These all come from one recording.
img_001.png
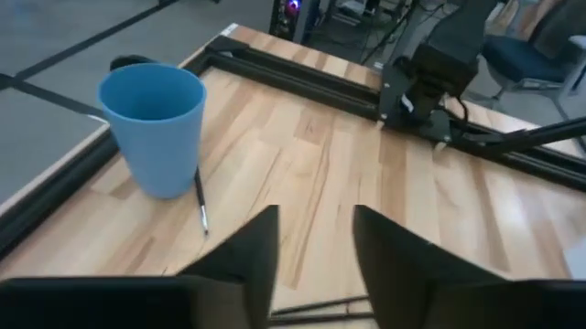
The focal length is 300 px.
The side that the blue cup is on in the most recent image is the left.
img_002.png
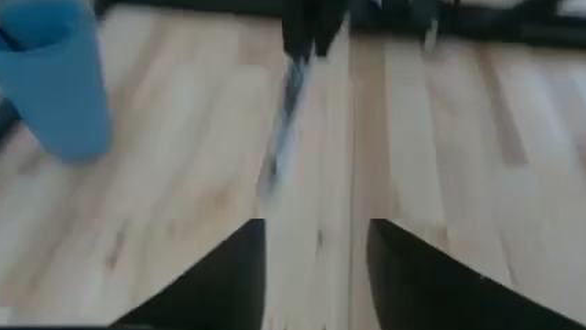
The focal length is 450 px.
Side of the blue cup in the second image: left.
